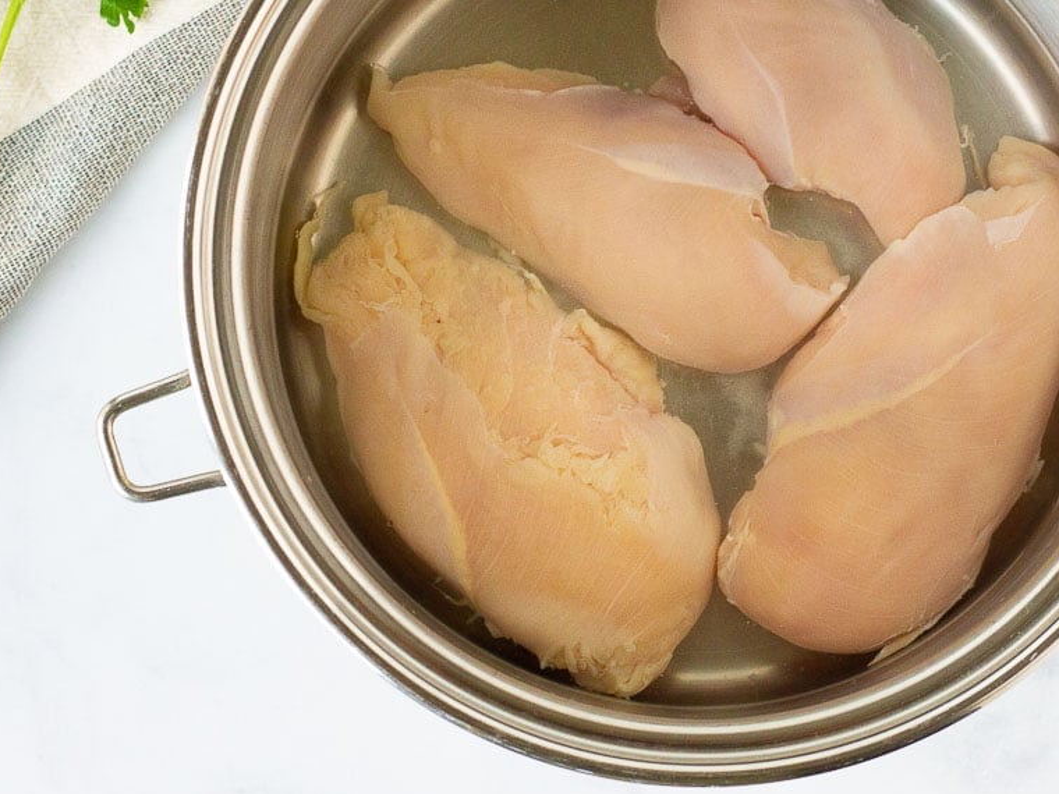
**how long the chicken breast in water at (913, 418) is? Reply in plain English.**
In the real world, the longest dimension of the chicken breast in water at (913, 418) is about 168 mm.

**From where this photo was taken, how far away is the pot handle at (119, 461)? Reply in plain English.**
The camera's distance to the pot handle at (119, 461) comes out to 447 mm.

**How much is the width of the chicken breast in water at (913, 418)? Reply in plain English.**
The physical width of the chicken breast in water at (913, 418) comes out to 80 mm.

